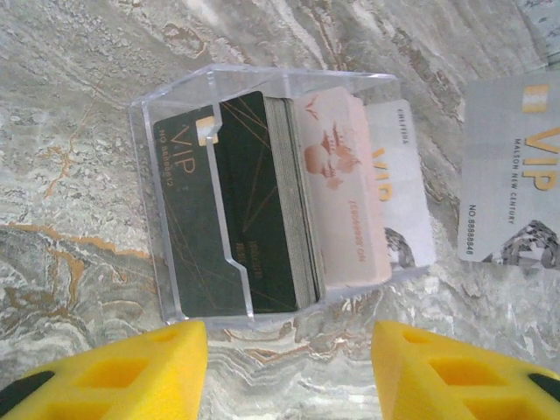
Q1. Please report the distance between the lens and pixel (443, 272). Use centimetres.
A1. 30.9

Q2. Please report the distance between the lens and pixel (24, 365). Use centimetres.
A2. 12.3

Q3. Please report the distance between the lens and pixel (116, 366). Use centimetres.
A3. 7.1

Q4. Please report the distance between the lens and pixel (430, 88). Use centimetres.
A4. 33.1

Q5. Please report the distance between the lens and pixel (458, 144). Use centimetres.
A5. 35.6

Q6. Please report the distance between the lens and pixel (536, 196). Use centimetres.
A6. 15.2

